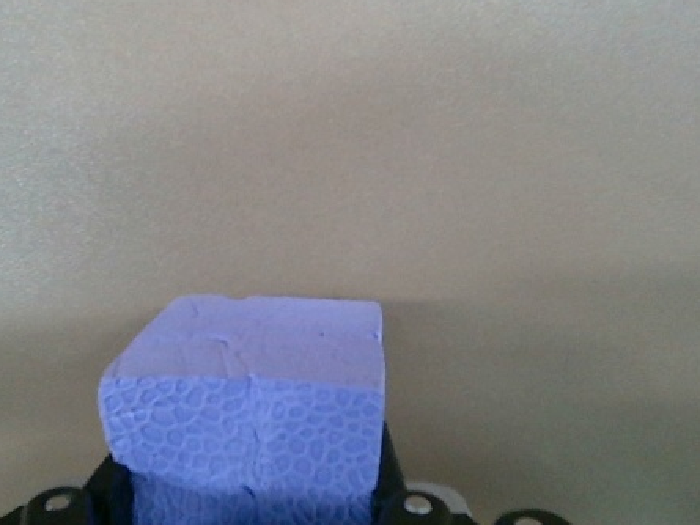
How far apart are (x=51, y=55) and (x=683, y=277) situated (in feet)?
0.741

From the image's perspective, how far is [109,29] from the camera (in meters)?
0.191

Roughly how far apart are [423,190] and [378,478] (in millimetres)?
104

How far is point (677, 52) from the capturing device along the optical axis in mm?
203

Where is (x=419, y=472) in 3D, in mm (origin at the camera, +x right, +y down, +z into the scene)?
(24, 76, 225)

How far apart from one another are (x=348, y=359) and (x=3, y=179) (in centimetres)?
14.5

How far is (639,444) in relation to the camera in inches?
8.96

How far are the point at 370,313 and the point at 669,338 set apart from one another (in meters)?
0.118

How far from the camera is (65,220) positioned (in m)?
0.202

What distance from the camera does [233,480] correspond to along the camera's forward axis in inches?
4.84

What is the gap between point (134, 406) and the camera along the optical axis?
12.0cm

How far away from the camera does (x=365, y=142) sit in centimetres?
20.3

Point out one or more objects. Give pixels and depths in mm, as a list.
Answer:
- purple block (249, 428): 121 mm

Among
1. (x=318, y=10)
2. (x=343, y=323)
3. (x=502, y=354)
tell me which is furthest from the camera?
(x=502, y=354)

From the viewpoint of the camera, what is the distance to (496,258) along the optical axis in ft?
0.696

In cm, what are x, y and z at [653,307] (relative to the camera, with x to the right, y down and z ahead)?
(10.3, 1.5, 21.8)

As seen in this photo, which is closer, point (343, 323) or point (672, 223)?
point (343, 323)

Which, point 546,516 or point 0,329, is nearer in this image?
point 546,516
